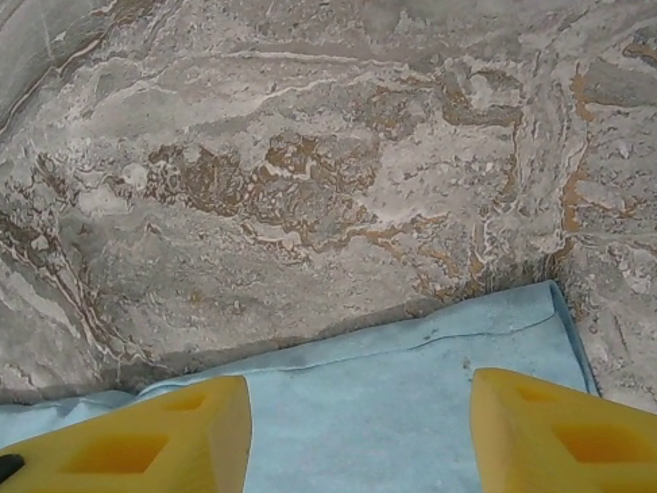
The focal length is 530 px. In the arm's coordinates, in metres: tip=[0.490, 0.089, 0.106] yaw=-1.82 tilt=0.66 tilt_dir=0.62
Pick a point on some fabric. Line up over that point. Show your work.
Fabric: pixel (362, 439)
Where the gripper would land: (492, 301)
Gap right in the image ≈ -0.051 m
Gap up in the image ≈ -0.058 m
Image right, in the arm's axes = (cos(yaw), sin(yaw)) = (cos(-1.82), sin(-1.82)) = (-0.247, -0.969)
Image up, in the arm's axes = (-sin(yaw), cos(yaw)) = (0.969, -0.247)
Move = gap right · image right + gap up · image up = -0.051 · (-0.247, -0.969) + (-0.058) · (0.969, -0.247) = (-0.044, 0.064) m
Goal = tip + move = (0.490, 0.089) + (-0.044, 0.064) = (0.446, 0.153) m
Length of the move = √((-0.044)² + 0.064²) = 0.078 m
Lined up to begin with (within 0.02 m)? 0.078 ≥ 0.02, so no
